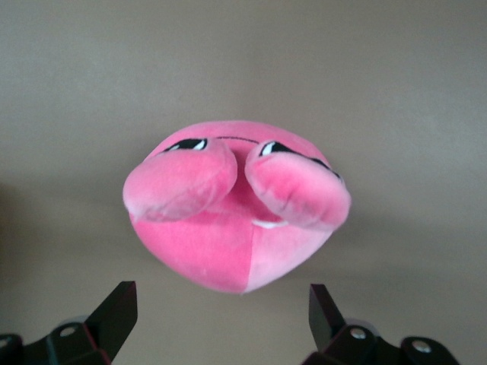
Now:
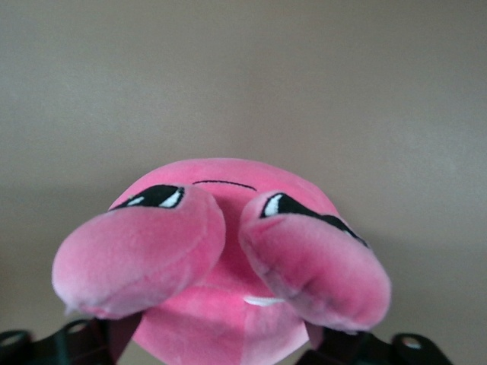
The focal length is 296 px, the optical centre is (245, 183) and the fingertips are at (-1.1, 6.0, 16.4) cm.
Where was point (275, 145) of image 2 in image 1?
[276, 110]
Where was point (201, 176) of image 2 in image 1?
[216, 133]
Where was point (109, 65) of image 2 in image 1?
[130, 43]
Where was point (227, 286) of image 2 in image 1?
[239, 212]
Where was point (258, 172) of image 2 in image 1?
[261, 131]
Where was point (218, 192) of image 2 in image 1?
[230, 145]
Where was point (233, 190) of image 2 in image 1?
[242, 144]
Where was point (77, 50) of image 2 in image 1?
[101, 30]
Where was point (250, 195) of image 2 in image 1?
[254, 146]
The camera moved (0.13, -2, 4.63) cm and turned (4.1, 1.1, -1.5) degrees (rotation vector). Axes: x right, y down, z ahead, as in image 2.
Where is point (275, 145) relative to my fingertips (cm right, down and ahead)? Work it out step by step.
Same point in image 1: (276, 110)
Lens distortion: small, but the parallax is too slight for a reliable depth
Depth ≈ 27.6 cm
Right of the camera = (x - centre x) × depth / focal length = (275 - 245) × 27.6 / 296 = 2.8 cm
Down from the camera = (y - centre y) × depth / focal length = (145 - 183) × 27.6 / 296 = -3.5 cm
Offset = (right, down, depth) - fingertips = (2.8, -3.5, 27.6) - (-1.1, 6.0, 16.4) = (3.9, -9.5, 11.2) cm
Between the fingers? no
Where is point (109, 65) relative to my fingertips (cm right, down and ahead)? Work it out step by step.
Same point in image 1: (130, 43)
Lens distortion: small
Without the rotation = (130, 43) rotated by (-4.1, -1.1, 1.5) degrees = (130, 64)
Disparity in x = 130 - 109 = 21 px
Pixels from centre = 130 - 245 = -115 px
Depth = (focal length × move right - pixels from centre × move ahead) / disparity = (296 × 0.13 - (-115) × 4.63) / 21 = (38.48 - (-532.45)) / 21 = 570.93 / 21 = 27.2 cm
Right of the camera ≈ -12.6 cm
Down from the camera ≈ -11.0 cm
Offset = (right, down, depth) - fingertips = (-12.6, -11.0, 27.2) - (-1.1, 6.0, 16.4) = (-11.5, -17.0, 10.8) cm
Between the fingers? no
